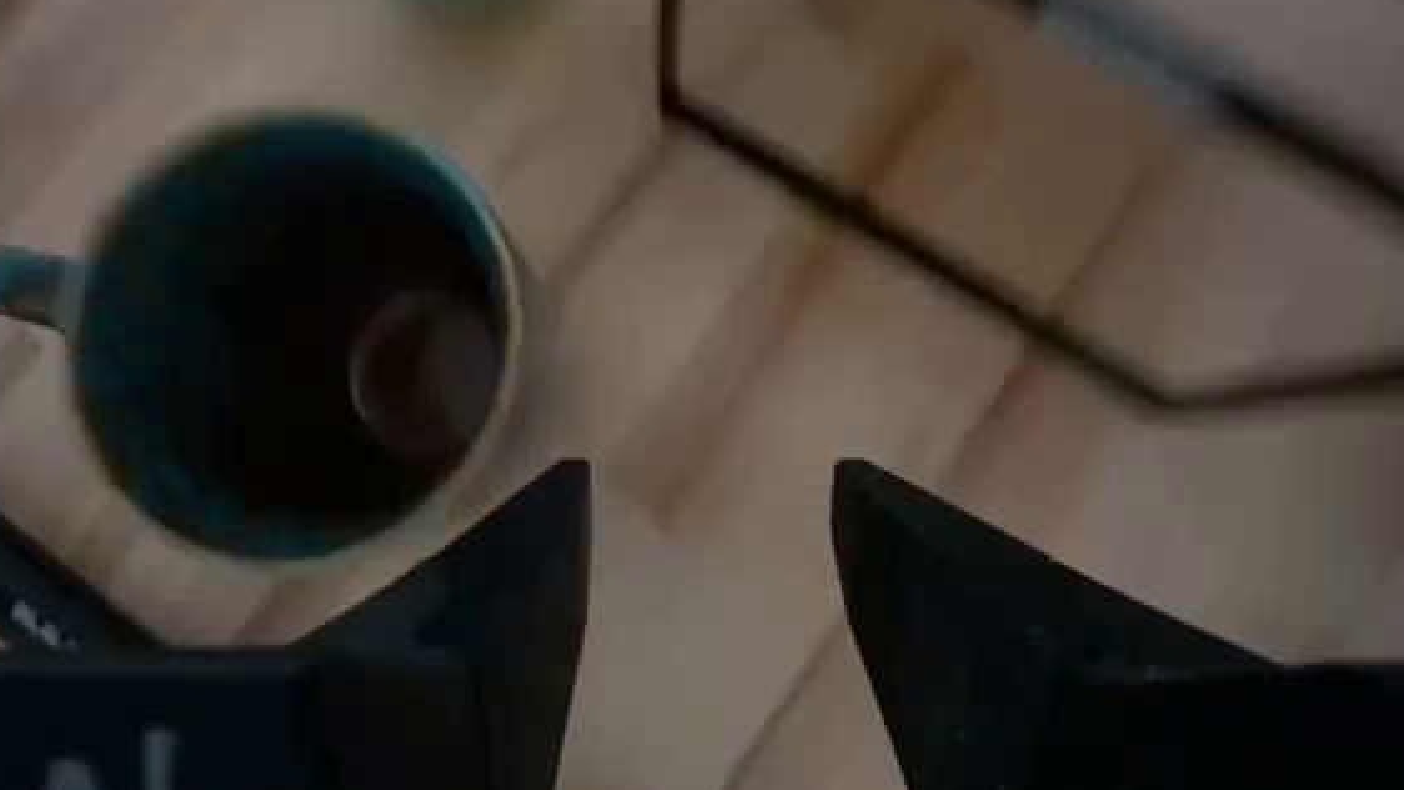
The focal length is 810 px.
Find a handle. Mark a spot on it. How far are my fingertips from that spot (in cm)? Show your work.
Where the fingertips would meet: pixel (725, 504), depth ≈ 11.0 cm
Handle: pixel (26, 283), depth ≈ 17.0 cm
Forward = object depth − fingertip depth = 17.0 − 11.0 = 6.0 cm
Right of the fingertips ≈ -14.3 cm
Down from the fingertips ≈ -3.6 cm
Distance = √(forward² + right² + down²) = √(6.0² + (-14.3)² + (-3.6)²) = 15.9 cm
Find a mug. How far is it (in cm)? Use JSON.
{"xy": [286, 306], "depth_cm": 22.2}
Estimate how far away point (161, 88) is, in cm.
28.1
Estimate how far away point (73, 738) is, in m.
0.034
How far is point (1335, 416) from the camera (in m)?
0.269
